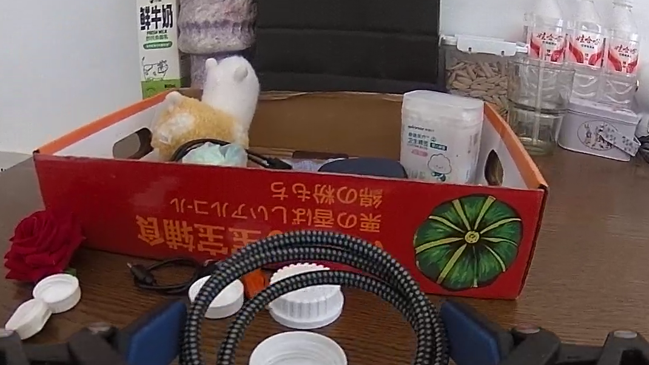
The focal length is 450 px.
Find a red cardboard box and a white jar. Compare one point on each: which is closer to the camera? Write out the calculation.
Red cardboard box: at (460, 238), depth ~ 23.0 cm
White jar: at (440, 126), depth ~ 34.5 cm
Compare the depths: 23.0 < 34.5
Closer: red cardboard box
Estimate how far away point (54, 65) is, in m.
0.867
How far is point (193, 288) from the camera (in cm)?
24.1
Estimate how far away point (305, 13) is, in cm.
57.6
